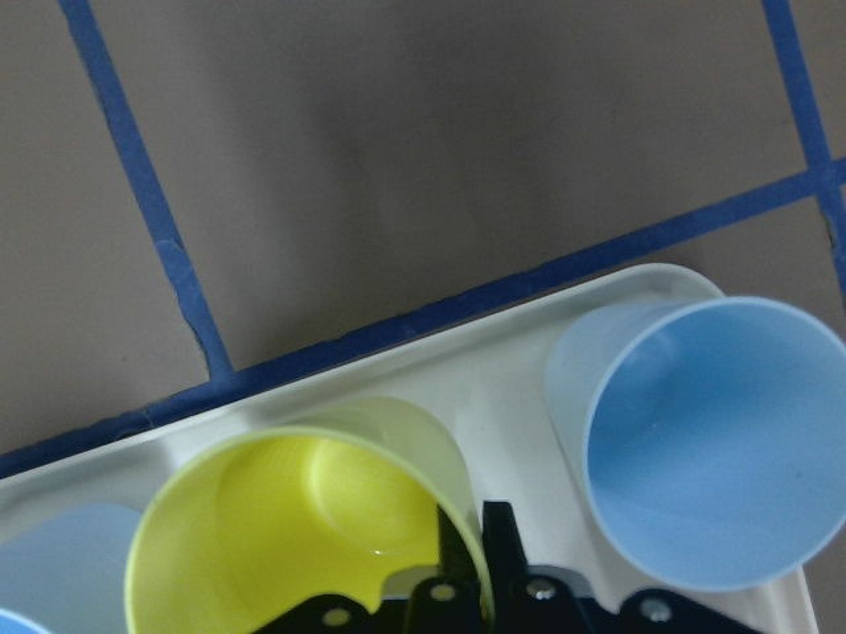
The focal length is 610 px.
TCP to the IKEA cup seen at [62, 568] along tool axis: 0.8 centimetres
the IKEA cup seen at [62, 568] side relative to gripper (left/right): left
